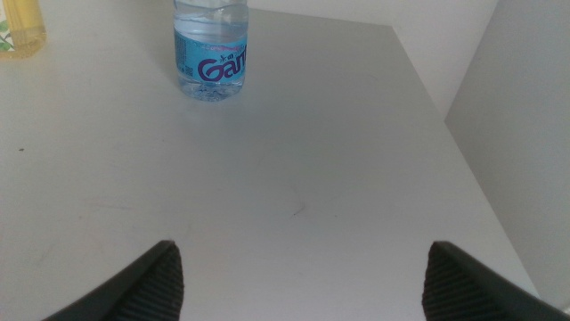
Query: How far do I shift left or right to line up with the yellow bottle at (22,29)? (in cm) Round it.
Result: 27 cm to the left
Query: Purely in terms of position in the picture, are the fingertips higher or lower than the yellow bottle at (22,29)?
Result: lower
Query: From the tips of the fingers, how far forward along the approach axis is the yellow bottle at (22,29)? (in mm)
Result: 319 mm
